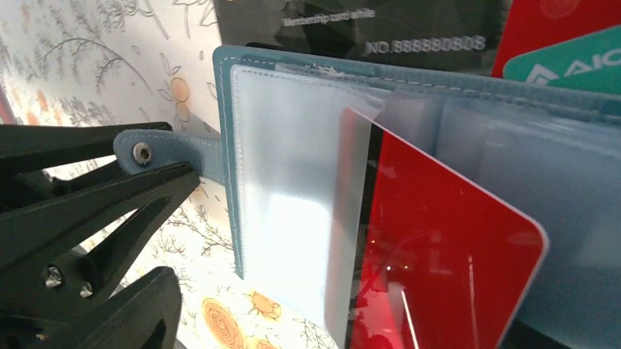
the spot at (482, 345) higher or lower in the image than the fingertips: Lower.
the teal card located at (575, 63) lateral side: Right.
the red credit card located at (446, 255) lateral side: Right.
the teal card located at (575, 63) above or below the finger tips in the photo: Above.
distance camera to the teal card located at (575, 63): 6.2 centimeters.
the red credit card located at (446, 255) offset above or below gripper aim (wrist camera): Up by 2.4 centimeters.
